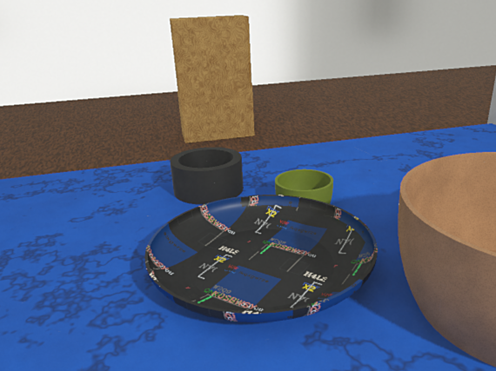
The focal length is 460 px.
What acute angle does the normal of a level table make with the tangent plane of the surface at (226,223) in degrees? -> 70 degrees
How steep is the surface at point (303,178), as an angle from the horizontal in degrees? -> 87 degrees
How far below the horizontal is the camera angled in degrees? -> 23 degrees
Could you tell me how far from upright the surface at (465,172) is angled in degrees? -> 3 degrees
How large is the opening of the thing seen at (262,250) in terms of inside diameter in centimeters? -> 22 centimetres
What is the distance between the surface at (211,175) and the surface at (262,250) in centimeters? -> 15 centimetres
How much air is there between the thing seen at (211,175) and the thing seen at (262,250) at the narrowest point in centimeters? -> 5 centimetres
